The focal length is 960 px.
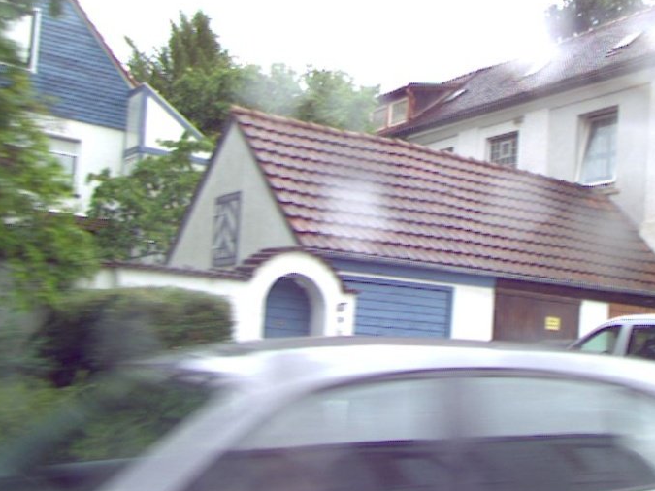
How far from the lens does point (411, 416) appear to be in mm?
2475

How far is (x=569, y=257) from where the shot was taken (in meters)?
17.5

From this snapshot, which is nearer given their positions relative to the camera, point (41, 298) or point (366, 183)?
point (41, 298)

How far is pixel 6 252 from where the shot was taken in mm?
10868

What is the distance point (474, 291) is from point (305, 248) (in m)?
3.36

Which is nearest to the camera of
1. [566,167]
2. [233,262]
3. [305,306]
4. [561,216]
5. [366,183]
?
[233,262]

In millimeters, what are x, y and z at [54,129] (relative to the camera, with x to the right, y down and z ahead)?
(-6790, -2749, 24769)

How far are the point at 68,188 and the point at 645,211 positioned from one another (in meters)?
12.9

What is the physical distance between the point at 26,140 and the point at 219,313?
1380cm

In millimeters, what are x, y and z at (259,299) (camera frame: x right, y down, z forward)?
(-878, 694, 12671)

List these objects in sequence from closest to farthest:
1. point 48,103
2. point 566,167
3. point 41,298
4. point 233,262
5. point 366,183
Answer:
point 41,298 < point 233,262 < point 366,183 < point 566,167 < point 48,103

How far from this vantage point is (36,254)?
437 inches

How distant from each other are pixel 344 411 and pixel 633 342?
10.1 m

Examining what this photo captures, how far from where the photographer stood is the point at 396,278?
15010 mm

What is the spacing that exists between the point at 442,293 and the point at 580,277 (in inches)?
121

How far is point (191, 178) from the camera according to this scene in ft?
50.8

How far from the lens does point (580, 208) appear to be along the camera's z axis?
777 inches

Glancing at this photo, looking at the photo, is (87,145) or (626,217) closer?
(626,217)

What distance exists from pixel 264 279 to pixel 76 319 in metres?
4.64

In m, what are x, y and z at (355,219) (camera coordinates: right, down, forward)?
(0.46, -0.37, 15.09)

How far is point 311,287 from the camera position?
563 inches

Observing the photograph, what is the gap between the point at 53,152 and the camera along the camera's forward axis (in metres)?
24.7

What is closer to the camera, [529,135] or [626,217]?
[626,217]
